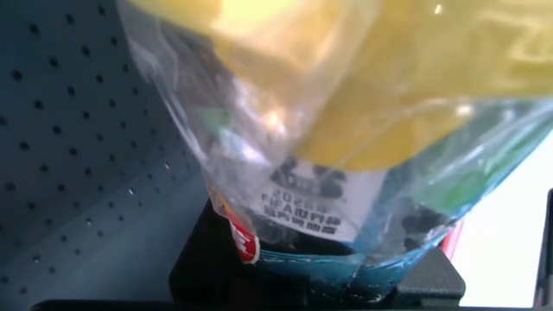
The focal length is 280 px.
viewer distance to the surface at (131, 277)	35.8 centimeters
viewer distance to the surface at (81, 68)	22.9 centimeters
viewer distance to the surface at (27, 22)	19.2 centimeters
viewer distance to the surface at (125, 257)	34.0 centimeters
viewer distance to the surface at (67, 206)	26.3 centimeters
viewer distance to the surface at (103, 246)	31.0 centimeters
